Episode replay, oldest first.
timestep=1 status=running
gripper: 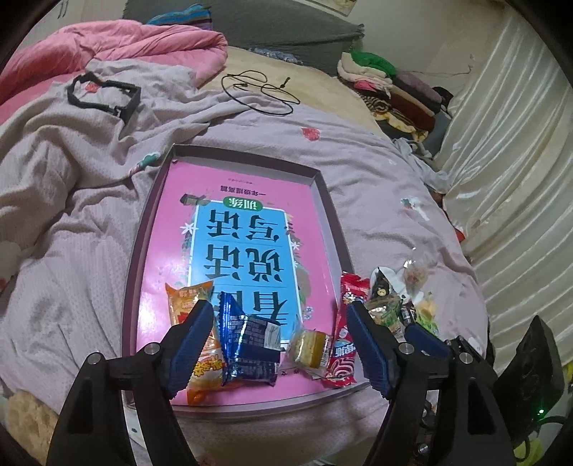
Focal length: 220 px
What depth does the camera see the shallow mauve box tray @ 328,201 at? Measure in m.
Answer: 0.303
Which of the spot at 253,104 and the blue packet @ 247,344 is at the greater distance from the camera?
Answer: spot at 253,104
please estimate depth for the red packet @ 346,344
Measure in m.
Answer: 0.187
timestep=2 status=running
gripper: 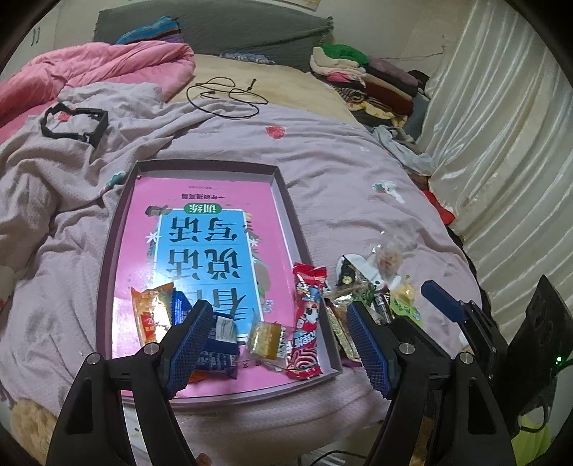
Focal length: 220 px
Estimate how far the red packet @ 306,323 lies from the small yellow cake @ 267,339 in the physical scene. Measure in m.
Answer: 0.040
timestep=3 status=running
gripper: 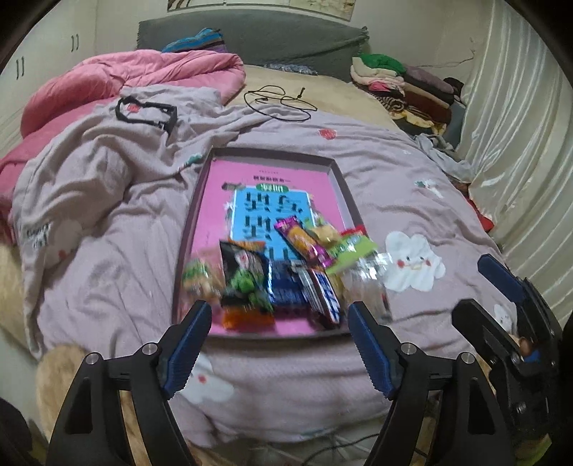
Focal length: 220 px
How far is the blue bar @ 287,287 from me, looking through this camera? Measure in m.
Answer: 0.210
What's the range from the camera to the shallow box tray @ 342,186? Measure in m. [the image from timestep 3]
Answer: 0.349
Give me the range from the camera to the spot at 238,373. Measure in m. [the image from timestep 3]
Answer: 0.188
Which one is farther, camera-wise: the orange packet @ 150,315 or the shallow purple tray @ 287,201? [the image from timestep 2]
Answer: shallow purple tray
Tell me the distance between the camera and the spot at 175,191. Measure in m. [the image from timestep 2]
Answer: 0.279
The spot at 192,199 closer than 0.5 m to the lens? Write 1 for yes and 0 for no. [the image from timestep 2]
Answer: 1
